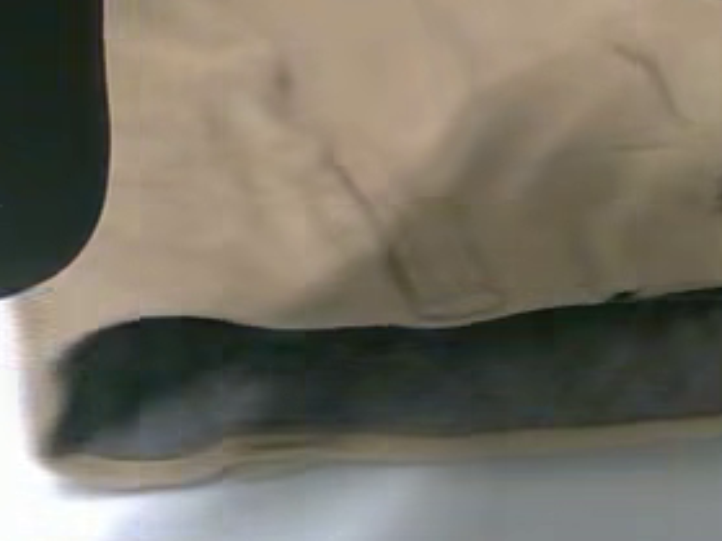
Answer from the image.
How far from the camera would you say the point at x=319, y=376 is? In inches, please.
7.8 in
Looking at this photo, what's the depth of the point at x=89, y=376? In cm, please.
19.6 cm
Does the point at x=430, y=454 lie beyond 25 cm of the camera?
No
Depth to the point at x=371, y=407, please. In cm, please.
19.4 cm
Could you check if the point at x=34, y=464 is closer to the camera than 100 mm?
No
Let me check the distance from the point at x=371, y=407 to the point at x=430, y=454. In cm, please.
1.4 cm
